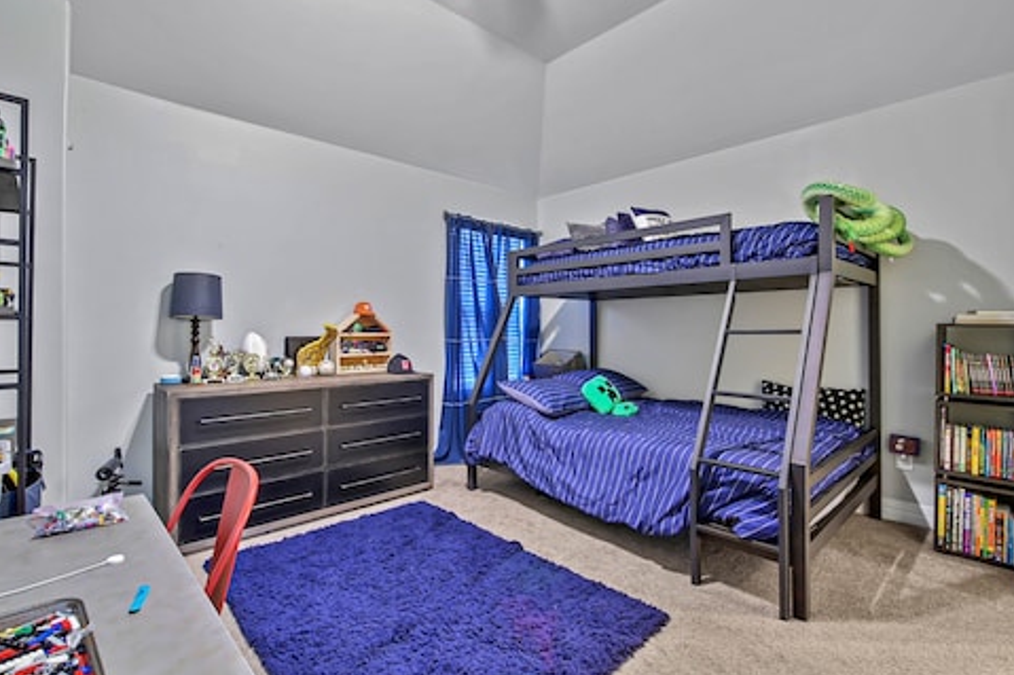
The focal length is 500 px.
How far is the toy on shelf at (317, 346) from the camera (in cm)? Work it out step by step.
Endpoints: (297, 370), (338, 329)
Actual size ≈ 38.3 cm
Size in pixels = √((338 - 297)² + (370 - 329)²) = 58 px
Distance = focal length × actual size / size in pixels = 500 × 38.3 / 58 = 330.2 cm
